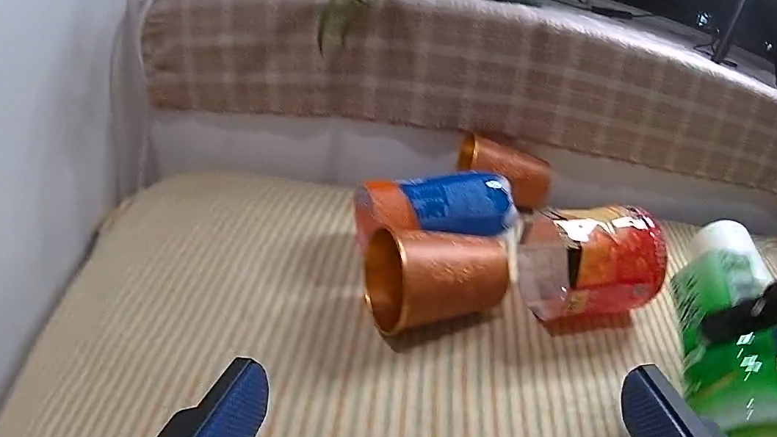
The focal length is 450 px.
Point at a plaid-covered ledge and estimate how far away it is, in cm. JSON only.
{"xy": [475, 63], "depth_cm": 40.7}
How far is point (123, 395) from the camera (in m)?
0.219
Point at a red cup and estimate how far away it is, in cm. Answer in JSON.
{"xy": [600, 261], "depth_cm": 29.5}
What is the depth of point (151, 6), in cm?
34.6
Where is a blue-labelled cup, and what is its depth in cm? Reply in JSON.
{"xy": [438, 206], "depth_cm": 34.3}
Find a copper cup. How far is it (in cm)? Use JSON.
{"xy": [431, 280], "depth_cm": 27.3}
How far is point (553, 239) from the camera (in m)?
0.305
